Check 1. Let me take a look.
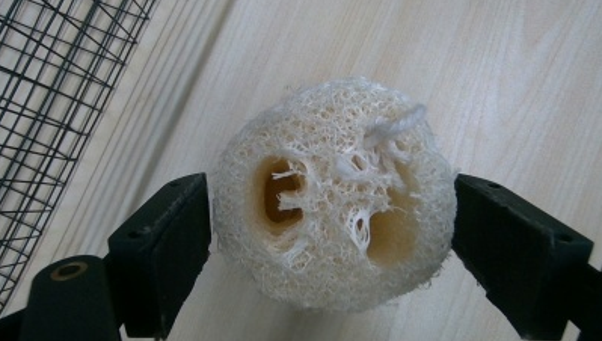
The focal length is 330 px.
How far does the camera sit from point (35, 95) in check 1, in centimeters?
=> 16.5 centimetres
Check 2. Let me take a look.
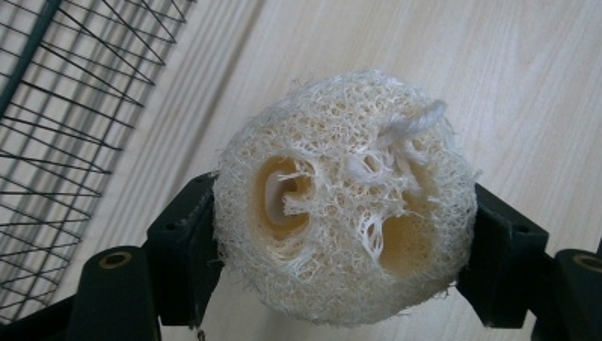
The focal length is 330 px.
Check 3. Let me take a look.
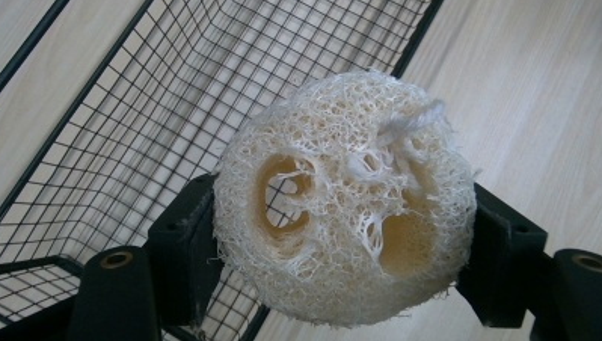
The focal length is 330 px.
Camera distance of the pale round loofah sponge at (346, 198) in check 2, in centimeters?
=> 7.5 centimetres
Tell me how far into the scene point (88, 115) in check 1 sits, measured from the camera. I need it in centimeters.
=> 16.4 centimetres
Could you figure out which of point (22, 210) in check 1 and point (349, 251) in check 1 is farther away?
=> Point (22, 210) in check 1
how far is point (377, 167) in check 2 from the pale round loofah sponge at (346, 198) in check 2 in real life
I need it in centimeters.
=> 1.0 centimetres
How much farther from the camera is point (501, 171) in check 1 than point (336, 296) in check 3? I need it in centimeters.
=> 8.4 centimetres
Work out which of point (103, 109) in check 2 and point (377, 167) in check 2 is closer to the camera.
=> Point (377, 167) in check 2
